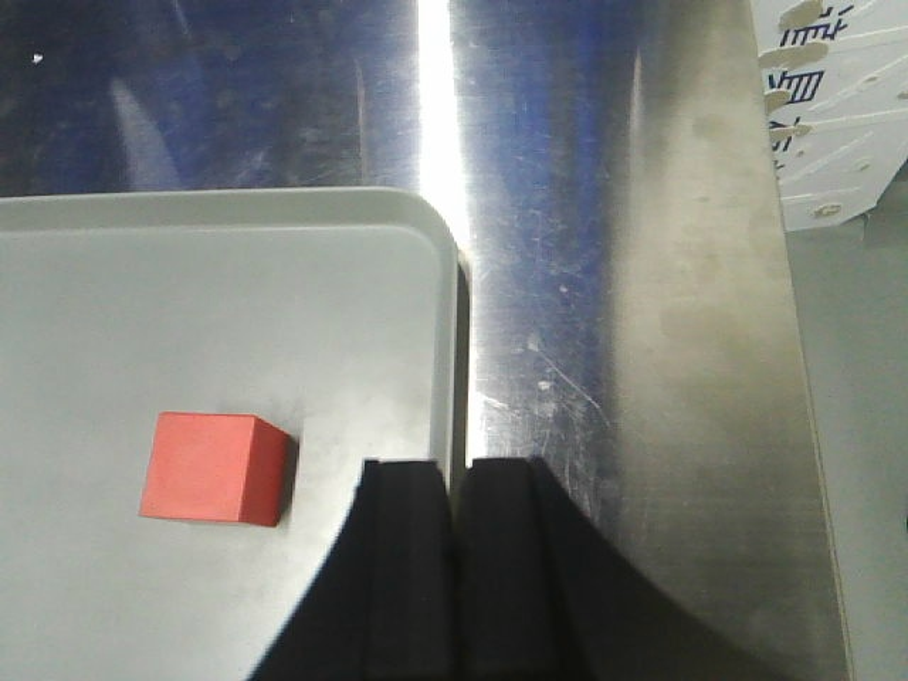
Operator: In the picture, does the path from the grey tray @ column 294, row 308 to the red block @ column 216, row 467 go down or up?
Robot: down
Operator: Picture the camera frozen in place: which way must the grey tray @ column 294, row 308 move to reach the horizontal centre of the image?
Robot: right
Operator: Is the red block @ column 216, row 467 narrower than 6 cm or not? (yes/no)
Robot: yes
